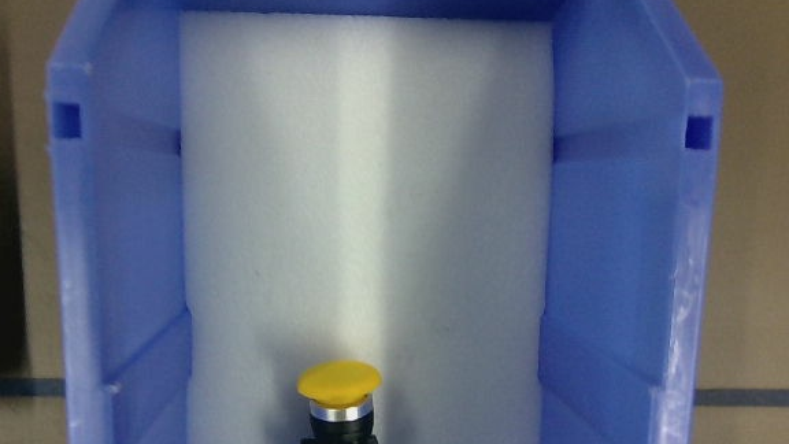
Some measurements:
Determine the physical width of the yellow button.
That'd be about 3.7 cm.
